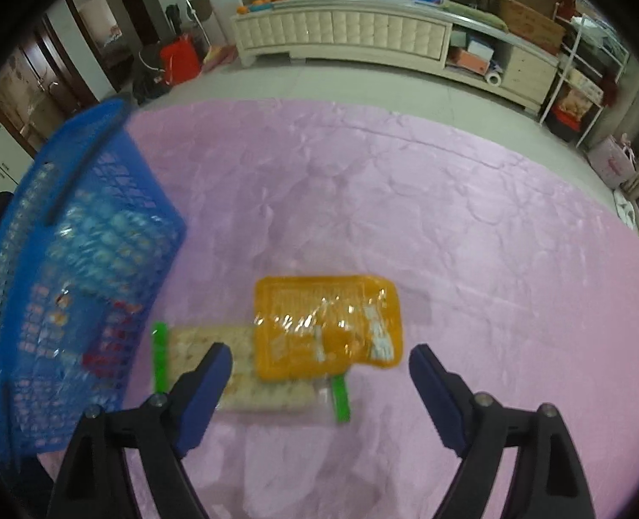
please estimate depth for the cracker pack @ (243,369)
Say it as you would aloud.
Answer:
fourteen centimetres
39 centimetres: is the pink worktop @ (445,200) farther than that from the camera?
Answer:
no
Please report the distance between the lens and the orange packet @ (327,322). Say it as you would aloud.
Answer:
fourteen centimetres
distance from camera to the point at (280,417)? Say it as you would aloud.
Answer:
fourteen centimetres
